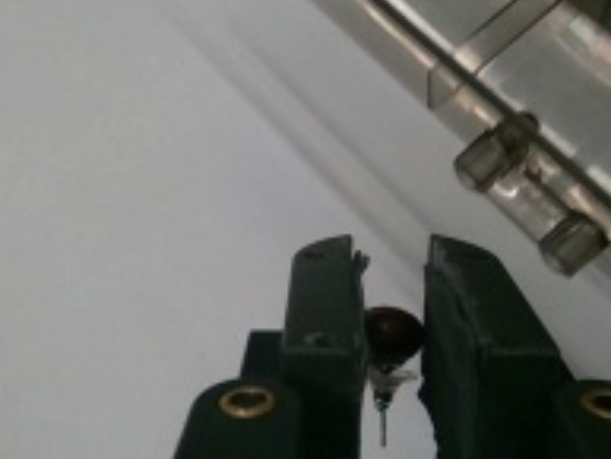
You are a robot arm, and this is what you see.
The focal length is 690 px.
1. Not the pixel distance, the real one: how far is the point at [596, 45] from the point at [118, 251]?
15.4 cm
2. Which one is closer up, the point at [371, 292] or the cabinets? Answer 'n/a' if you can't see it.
n/a
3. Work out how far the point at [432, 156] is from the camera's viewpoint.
19.9 cm
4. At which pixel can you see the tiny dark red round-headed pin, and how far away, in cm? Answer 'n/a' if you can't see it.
[390, 337], 8.7 cm
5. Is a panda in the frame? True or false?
false
